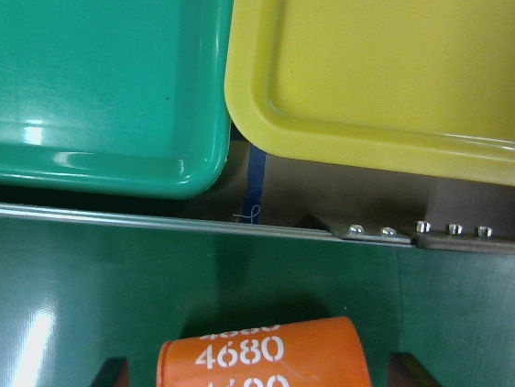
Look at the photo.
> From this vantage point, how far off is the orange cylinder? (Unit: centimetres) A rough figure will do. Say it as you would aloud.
Fifteen centimetres.
